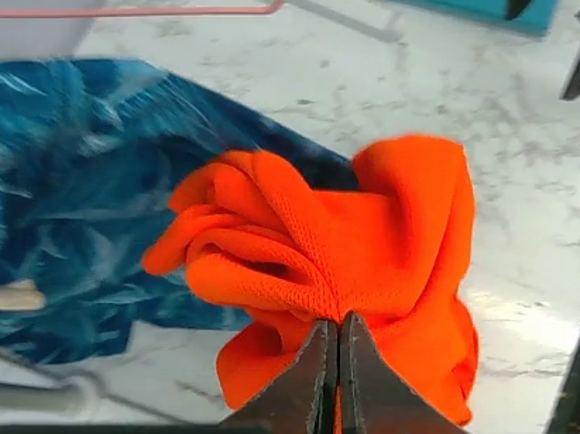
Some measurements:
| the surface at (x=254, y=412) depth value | 8.3cm. |
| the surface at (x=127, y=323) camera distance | 58.9cm. |
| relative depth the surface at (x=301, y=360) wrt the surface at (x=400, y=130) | -53.5cm. |
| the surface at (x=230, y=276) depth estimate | 18.2cm. |
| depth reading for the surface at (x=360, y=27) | 69.0cm. |
